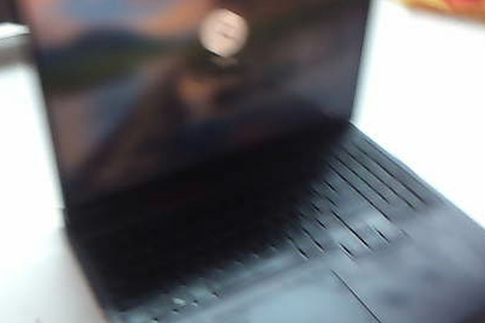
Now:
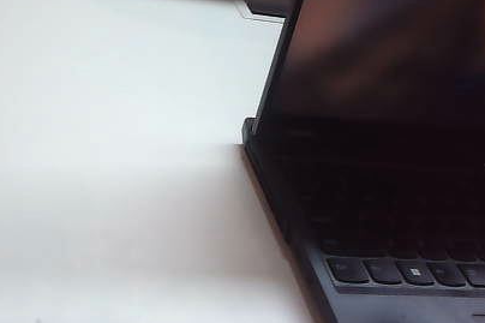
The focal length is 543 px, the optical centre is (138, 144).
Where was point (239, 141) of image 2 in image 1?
[60, 225]
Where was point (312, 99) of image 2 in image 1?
[95, 187]
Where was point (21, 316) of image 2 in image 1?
out of view
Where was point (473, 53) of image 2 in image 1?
[187, 120]
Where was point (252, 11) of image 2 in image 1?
hidden
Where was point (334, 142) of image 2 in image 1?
[122, 206]
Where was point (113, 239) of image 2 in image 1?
out of view
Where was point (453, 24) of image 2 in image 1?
[165, 111]
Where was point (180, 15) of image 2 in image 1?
out of view
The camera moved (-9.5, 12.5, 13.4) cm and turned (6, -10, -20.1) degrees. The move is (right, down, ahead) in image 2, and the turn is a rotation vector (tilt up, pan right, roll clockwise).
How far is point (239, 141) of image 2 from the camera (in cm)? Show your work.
In image 1: (60, 225)
Lens distortion: small
Without the rotation = (60, 225) rotated by (-6, 10, 20.1) degrees = (120, 266)
Shift in y = 266 - 141 = 125 px
Pixels from centre = 266 - 144 = 122 px
Depth = (focal length · move down - pixels from centre · move ahead) / shift = (543 · 12.5 - 122 · 13.4) / 125 = (6787.5 - 1634.8) / 125 = 5152.7 / 125 = 41.2 cm
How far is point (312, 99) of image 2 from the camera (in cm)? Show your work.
In image 1: (95, 187)
Lens distortion: small
Without the rotation = (95, 187) rotated by (-6, 10, 20.1) degrees = (166, 243)
Shift in x = 166 - 312 = -146 px
Pixels from centre = 166 - 138 = 28 px
Depth = (focal length · move right - pixels from centre · move ahead) / shift = (543 · (-9.5) - 28 · 13.4) / (-146) = (-5158.5 - 375.2) / (-146) = -5533.7 / (-146) = 37.9 cm
